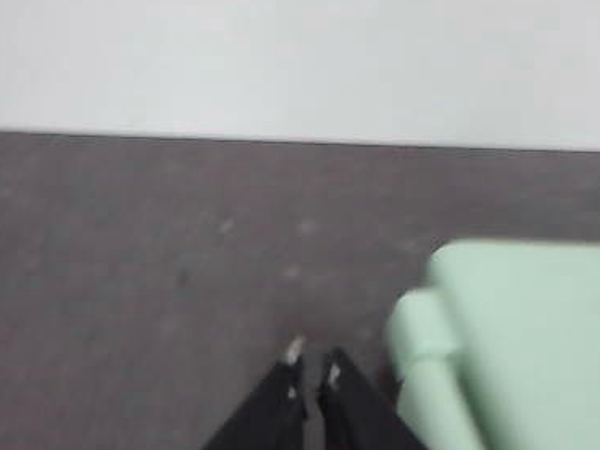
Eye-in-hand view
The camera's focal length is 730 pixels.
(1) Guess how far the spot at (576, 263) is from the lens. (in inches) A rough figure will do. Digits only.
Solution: 15
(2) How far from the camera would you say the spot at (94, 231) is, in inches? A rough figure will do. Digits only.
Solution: 22
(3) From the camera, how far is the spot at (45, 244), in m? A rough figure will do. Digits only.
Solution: 0.53
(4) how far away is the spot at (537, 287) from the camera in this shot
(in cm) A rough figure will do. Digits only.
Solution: 35
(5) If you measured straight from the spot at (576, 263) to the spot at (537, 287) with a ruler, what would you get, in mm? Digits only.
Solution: 38
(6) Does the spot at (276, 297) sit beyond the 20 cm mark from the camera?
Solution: yes
